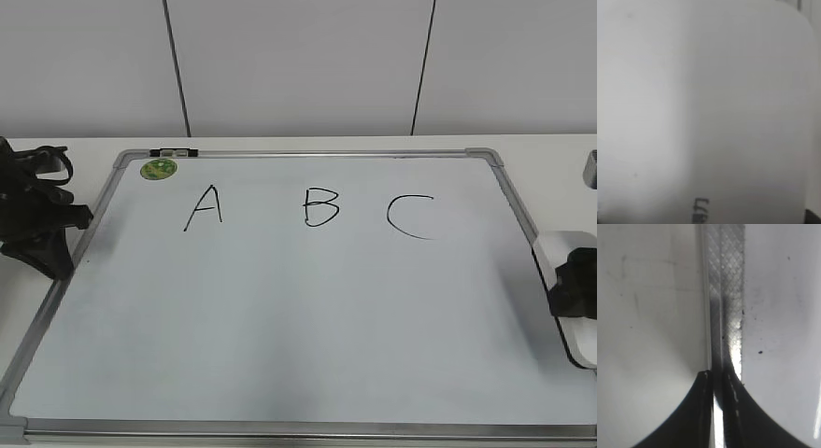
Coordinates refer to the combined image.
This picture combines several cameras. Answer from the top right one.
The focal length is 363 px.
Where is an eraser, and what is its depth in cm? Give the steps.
Pixel: (699, 128)
Endpoints: (597, 172), (806, 172)
Apparent size = 806 − 597 = 209 px
Physical size ≈ 6.1 cm
Distance = focal length × physical size / apparent size = 363 × 6.1 / 209 = 10.6 cm
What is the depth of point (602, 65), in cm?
10.2
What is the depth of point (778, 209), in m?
0.106
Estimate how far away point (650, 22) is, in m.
0.099
